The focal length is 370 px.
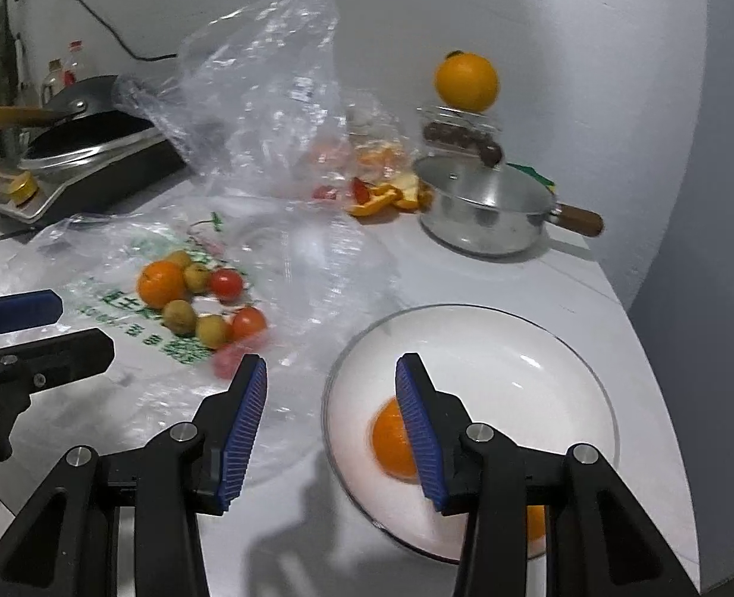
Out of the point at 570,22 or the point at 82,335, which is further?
the point at 570,22

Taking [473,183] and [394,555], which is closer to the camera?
[394,555]

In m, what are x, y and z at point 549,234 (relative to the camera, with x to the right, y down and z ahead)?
(0.245, -0.079, 0.441)

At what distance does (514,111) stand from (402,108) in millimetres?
204

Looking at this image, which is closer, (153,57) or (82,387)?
(82,387)

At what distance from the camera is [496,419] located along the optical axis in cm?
21.4

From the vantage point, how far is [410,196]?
0.44m

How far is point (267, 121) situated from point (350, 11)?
33.2 cm

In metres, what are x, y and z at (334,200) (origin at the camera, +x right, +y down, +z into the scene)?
(-0.035, -0.108, 0.394)

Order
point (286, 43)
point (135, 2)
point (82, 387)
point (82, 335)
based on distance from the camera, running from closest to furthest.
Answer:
point (82, 335), point (82, 387), point (286, 43), point (135, 2)

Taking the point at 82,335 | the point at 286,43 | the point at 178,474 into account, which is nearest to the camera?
the point at 178,474

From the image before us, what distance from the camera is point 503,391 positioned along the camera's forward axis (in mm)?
230

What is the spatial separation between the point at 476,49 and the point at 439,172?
0.30 metres

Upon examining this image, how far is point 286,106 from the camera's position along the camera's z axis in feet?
1.19

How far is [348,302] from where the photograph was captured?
0.726ft

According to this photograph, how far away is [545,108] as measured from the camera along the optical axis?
531mm

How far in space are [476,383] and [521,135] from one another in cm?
52.4

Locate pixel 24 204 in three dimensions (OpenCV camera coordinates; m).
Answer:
(-0.379, -0.096, 0.264)

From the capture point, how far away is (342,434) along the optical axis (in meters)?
0.18

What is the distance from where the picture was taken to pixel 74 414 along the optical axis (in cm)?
17.6

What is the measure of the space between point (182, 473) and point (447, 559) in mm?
120

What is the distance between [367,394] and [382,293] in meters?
0.06

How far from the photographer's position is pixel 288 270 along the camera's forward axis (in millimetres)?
240
